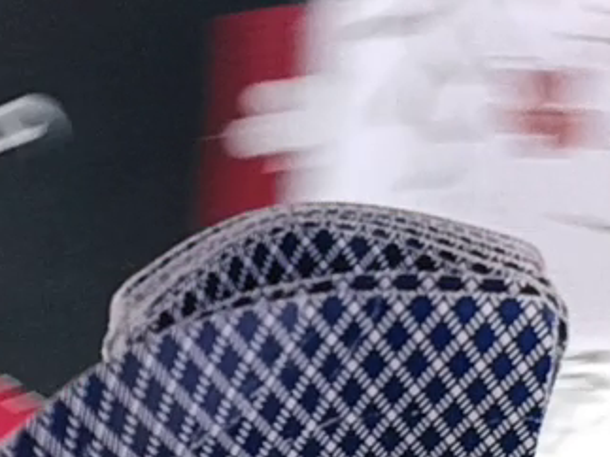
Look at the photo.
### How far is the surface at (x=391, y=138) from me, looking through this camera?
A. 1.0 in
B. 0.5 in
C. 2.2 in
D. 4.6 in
D.

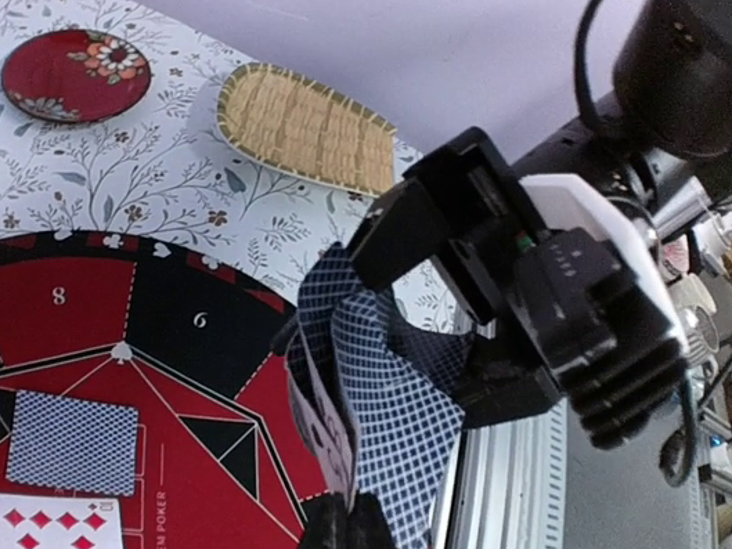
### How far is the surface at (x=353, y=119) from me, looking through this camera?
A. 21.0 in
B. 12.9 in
A.

